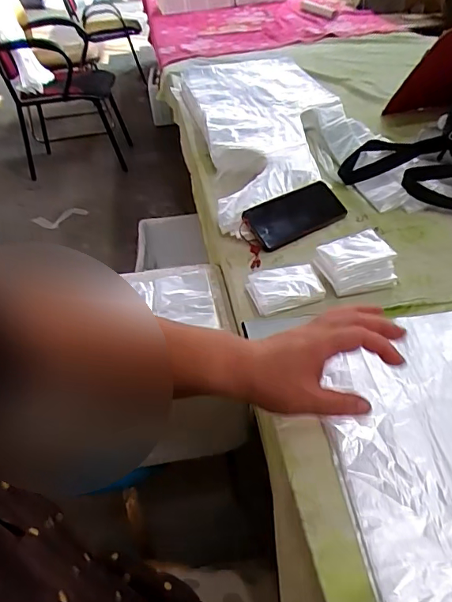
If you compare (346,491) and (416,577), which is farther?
(346,491)

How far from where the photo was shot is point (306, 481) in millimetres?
424

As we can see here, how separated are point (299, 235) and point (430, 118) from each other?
52.2cm

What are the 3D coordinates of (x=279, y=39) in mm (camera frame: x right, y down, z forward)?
(213, -1044, 1832)

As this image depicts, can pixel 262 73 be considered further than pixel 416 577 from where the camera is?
Yes

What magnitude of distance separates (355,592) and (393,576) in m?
0.033

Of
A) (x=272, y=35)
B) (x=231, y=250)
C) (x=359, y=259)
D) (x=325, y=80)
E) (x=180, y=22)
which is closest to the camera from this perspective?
(x=359, y=259)

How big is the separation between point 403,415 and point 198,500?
743 millimetres

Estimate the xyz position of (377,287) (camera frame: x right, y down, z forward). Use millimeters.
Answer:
(199, -17, 605)

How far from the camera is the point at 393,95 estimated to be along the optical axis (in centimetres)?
108.0

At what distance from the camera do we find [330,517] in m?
0.397

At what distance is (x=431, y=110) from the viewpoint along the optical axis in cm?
103.2

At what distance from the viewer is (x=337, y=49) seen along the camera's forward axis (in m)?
1.593

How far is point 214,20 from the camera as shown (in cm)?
214.4

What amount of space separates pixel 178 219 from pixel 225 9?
4.085 ft

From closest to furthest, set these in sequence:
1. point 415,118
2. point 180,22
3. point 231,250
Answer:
point 231,250, point 415,118, point 180,22

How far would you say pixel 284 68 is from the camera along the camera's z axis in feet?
4.342

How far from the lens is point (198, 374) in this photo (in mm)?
425

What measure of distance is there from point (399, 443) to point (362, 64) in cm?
132.9

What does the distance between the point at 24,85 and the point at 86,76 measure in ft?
1.128

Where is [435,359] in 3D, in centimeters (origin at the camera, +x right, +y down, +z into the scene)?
(23.1, 6.4, 50.5)

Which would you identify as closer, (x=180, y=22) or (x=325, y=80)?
(x=325, y=80)

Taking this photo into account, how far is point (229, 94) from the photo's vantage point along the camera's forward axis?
1.201 meters
